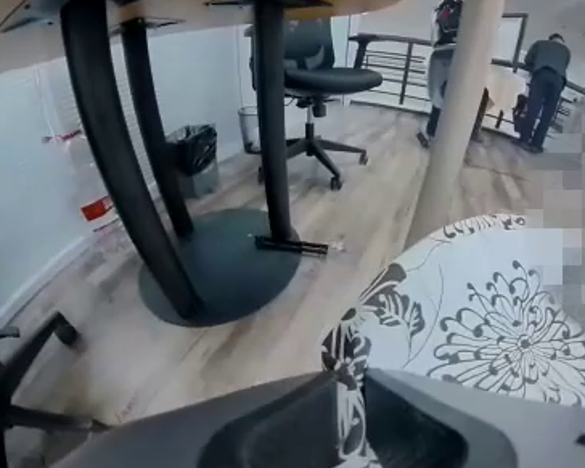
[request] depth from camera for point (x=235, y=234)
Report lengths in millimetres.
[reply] 941 millimetres.
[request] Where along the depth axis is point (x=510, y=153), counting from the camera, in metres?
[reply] 1.747 metres.
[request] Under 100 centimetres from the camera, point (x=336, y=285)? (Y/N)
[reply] Y.
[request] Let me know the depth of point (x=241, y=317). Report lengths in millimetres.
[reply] 663 millimetres.
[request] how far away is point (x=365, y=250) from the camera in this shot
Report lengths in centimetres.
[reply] 82.4 centimetres.
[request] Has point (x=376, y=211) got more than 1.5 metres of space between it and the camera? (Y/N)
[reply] N.
